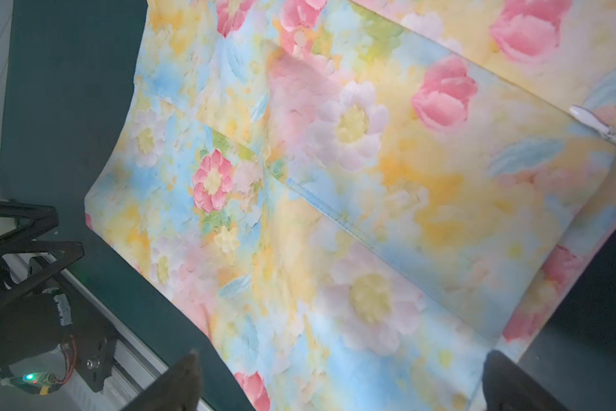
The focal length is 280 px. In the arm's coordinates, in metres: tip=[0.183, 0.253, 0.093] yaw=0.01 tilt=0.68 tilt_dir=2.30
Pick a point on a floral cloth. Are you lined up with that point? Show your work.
Floral cloth: pixel (353, 172)
Where the gripper would land if lowered straight down: (390, 314)
Error right in the picture ≈ -0.022 m
Error up in the picture ≈ 0.071 m
Picture right, in the arm's axes = (cos(yaw), sin(yaw)) = (cos(0.01), sin(0.01)) = (1.000, 0.010)
Picture up, in the arm's axes = (-sin(yaw), cos(yaw)) = (-0.010, 1.000)
Move = error right × picture right + error up × picture up = -0.022 × (1.000, 0.010) + 0.071 × (-0.010, 1.000) = (-0.023, 0.071) m
Target = tip + move = (0.183, 0.253) + (-0.023, 0.071) = (0.160, 0.324) m
Length of the move = √((-0.023)² + 0.071²) = 0.075 m
Lined up (within 0.02 m)? 0.075 ≥ 0.02, so no
